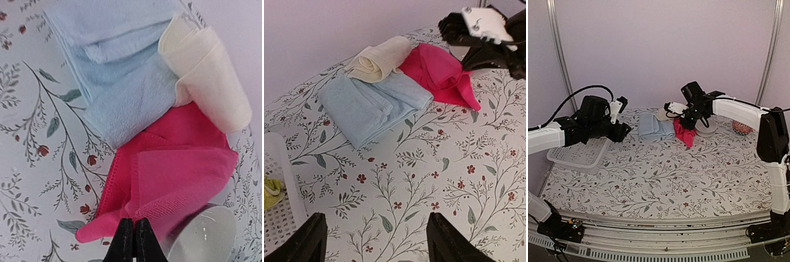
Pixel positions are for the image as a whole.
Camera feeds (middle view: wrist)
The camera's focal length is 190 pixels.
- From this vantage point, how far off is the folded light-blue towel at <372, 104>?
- 0.372 m
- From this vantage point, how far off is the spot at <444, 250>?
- 0.074 m
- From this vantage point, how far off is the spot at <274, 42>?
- 0.328 m
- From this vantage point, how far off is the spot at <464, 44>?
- 0.191 m
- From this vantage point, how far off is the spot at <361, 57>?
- 0.383 m
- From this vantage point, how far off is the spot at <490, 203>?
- 0.281 m
